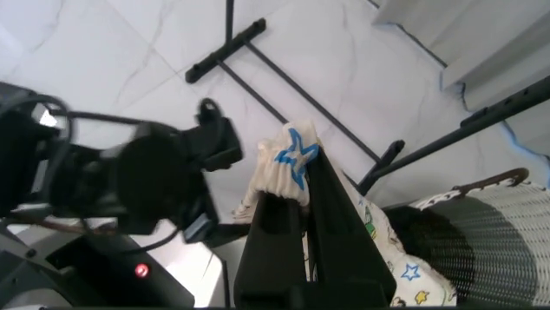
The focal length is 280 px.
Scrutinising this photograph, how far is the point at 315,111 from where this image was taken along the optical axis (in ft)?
3.496

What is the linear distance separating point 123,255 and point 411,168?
989 mm

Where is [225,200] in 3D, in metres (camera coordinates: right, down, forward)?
(-0.163, 0.146, 0.906)

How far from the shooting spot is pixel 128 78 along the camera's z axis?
0.964m

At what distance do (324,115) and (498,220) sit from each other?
0.606m

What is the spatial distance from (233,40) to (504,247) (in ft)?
3.516

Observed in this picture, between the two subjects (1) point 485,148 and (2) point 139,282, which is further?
(1) point 485,148

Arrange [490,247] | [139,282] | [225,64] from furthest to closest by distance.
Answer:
[225,64], [490,247], [139,282]

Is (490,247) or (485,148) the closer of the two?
(490,247)

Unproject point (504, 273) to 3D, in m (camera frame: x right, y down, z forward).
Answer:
(0.615, 0.316, 0.748)

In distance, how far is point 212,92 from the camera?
1.010m

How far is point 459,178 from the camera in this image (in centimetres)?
110.4

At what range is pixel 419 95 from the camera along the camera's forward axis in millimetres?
1184

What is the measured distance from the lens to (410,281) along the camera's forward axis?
0.386 metres

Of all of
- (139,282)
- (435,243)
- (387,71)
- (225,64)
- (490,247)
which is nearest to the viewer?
(139,282)

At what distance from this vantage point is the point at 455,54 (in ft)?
3.873

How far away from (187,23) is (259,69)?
33.2 centimetres

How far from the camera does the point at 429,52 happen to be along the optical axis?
1254 mm

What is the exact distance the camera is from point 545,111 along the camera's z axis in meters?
1.059

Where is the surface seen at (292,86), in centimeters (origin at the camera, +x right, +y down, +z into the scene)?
(6.6, -26.1, 107.5)

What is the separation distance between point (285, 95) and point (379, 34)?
0.557 metres

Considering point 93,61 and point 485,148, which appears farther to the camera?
point 485,148

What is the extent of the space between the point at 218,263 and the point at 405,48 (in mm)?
1186
